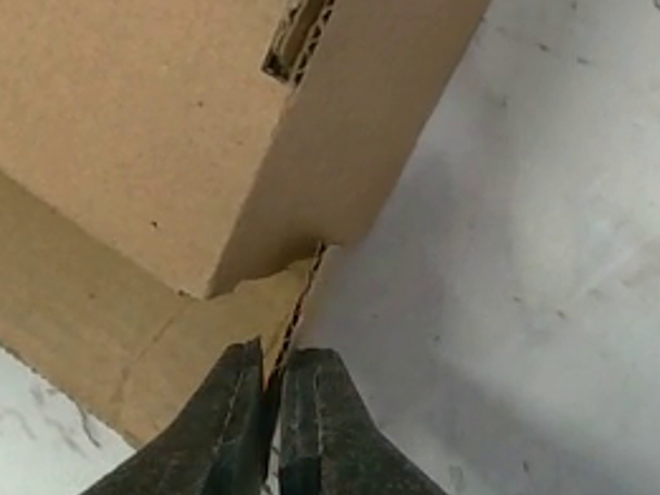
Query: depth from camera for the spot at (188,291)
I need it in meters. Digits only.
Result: 0.128
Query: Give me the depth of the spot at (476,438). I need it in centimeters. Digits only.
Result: 16.6
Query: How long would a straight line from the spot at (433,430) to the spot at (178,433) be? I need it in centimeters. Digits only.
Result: 7.3
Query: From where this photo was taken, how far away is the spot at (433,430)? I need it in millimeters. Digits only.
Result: 169
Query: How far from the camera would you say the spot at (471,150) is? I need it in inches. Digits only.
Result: 6.3
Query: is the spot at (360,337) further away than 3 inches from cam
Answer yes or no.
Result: Yes.
